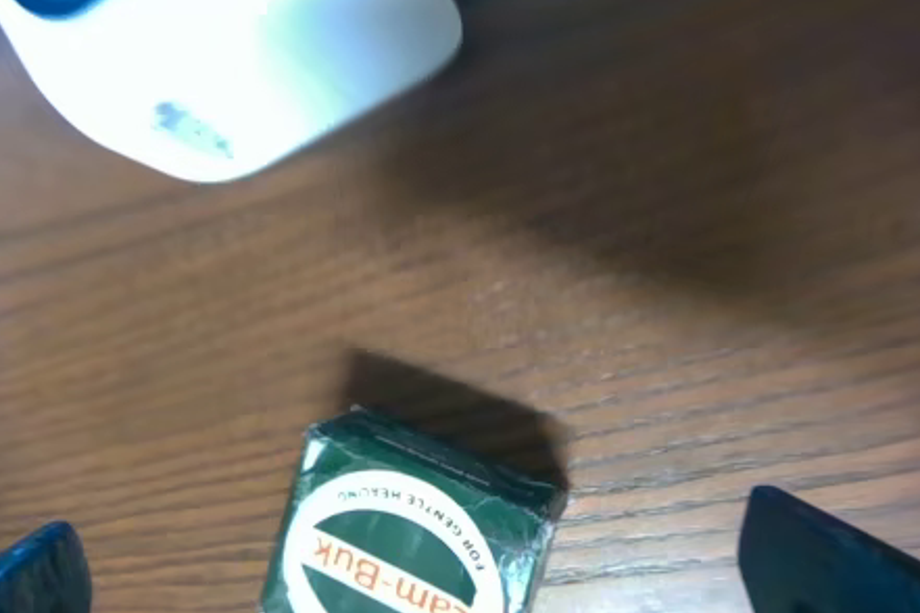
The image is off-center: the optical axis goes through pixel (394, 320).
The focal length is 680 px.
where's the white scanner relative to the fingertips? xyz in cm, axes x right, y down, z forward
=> (-3.9, -9.1, 4.7)
